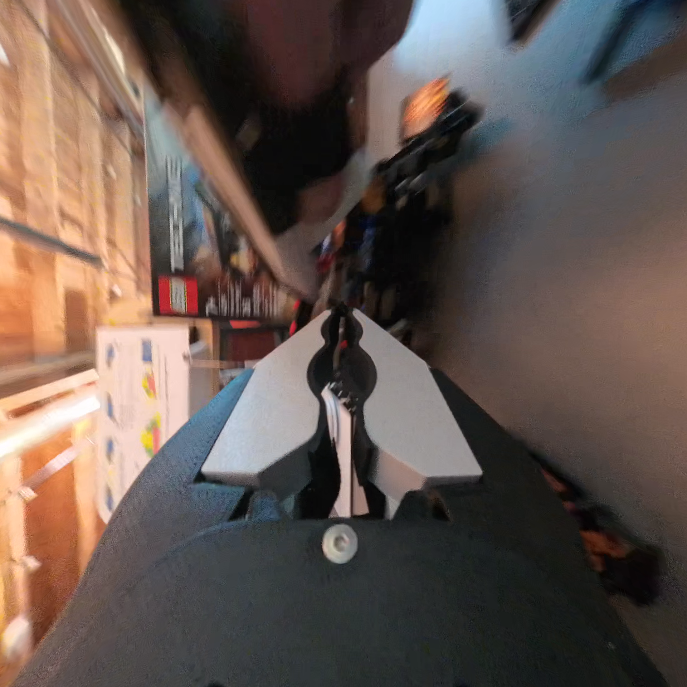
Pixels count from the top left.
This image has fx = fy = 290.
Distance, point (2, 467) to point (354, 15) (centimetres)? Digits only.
417.2

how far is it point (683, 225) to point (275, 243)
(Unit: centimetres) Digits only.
12.3

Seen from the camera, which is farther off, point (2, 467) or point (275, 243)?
point (2, 467)

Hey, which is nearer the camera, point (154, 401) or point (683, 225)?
point (683, 225)

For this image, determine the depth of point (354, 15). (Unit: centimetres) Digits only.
7.6

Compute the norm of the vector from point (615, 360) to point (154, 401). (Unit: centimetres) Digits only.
41.4

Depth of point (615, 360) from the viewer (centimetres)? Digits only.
9.2

